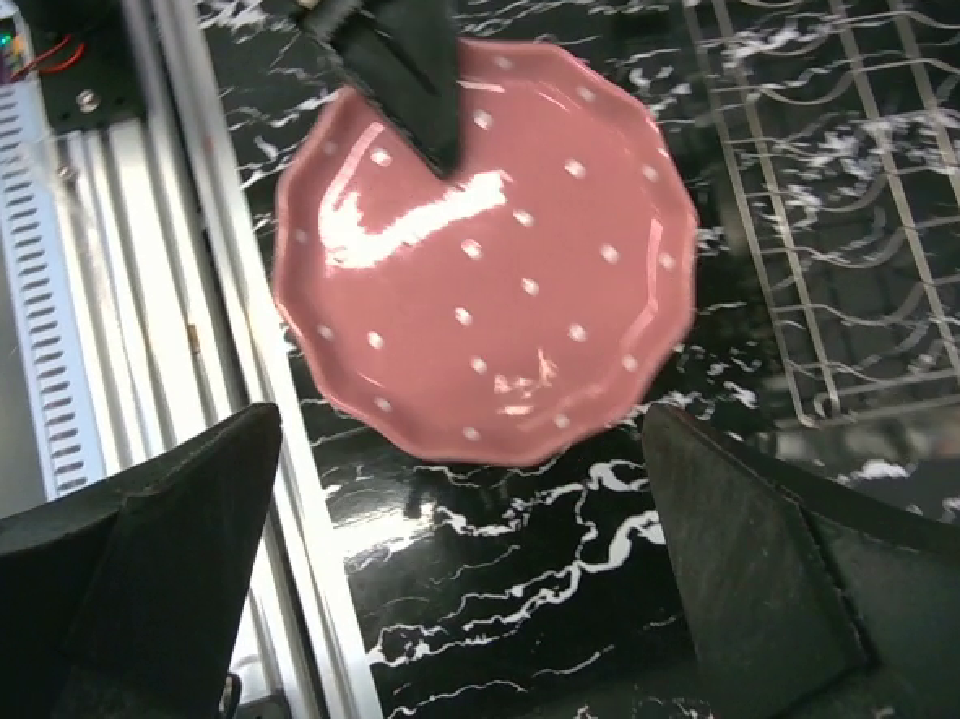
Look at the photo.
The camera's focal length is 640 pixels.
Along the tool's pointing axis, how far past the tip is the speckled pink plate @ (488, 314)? 13.1 cm
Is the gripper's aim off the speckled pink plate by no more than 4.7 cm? no
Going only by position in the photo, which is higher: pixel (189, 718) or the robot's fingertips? the robot's fingertips
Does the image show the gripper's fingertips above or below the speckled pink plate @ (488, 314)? below
